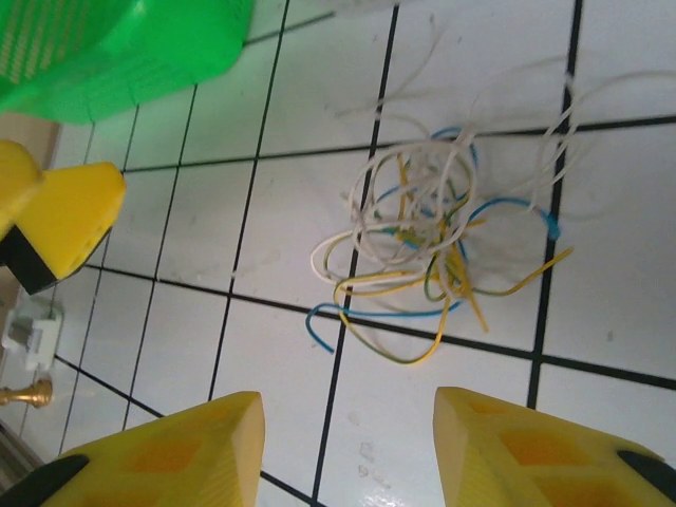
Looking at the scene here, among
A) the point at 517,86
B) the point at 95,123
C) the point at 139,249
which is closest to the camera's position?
the point at 517,86

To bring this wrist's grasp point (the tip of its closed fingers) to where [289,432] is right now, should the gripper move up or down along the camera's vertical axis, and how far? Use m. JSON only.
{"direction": "down", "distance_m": 0.066}

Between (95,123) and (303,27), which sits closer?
(303,27)

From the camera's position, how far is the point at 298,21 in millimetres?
302

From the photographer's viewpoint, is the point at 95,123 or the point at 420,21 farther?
the point at 95,123

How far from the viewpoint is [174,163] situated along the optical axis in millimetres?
367

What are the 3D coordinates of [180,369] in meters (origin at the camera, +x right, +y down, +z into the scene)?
(-0.118, 0.083, 0.310)

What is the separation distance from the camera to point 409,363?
204mm

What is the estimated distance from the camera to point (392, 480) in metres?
0.199

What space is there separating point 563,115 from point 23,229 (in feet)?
0.863

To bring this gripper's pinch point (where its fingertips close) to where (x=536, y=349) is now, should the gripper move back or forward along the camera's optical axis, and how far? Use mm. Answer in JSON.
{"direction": "forward", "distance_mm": 81}

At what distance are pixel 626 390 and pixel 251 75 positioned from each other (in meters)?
0.309

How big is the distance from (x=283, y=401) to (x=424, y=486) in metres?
0.094

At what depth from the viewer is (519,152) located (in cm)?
19.2

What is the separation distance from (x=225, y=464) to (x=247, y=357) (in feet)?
0.691

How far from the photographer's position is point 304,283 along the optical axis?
25.4cm

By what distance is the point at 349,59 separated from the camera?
266mm

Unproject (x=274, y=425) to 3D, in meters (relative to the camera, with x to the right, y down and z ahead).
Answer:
(-0.038, 0.100, 0.248)

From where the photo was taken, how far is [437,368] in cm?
19.6

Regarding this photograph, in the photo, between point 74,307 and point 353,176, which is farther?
point 74,307

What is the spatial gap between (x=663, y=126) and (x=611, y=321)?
3.11 inches

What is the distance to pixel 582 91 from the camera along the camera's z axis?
0.181 m

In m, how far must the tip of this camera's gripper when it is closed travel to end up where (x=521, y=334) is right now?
0.114

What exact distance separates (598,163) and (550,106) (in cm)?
3.5

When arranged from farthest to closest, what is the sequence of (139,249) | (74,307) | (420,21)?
1. (74,307)
2. (139,249)
3. (420,21)

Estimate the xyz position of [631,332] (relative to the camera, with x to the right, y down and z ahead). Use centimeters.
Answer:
(11.1, 2.8, 15.6)

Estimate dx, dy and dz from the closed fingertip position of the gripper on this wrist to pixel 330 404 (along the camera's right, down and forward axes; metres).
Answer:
(-0.006, 0.046, 0.135)
